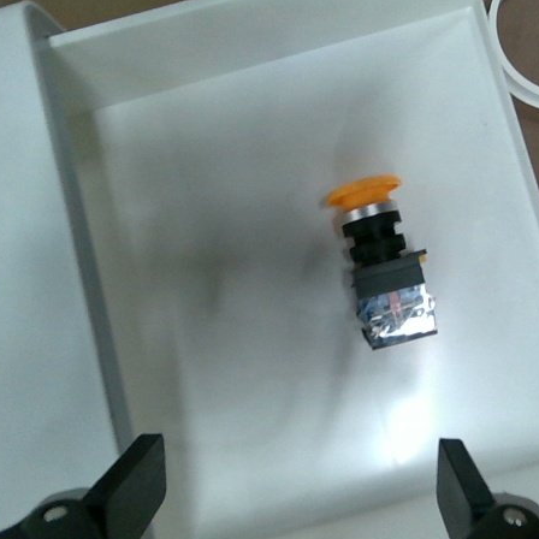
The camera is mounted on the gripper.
Measured only along the gripper's pointing direction, how far away from the fingertips is the button @ <385, 271>? (in centimeters) Just the number.
Answer: 6.8
Before approaching the button @ <385, 271>, how far must I move horizontally and vertically to be lined up? (in centimeters)
Answer: right by 3.5, up by 5.6
